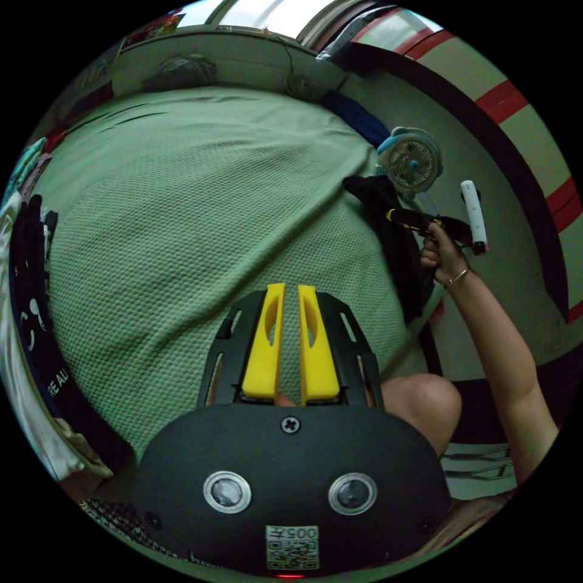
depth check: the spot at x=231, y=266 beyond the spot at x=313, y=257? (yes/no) No
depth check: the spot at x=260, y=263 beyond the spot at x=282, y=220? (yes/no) No
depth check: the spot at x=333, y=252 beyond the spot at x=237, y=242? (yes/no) Yes
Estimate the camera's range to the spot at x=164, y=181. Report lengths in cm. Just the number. 23.4
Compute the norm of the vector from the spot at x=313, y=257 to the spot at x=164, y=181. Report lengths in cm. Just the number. 34.4
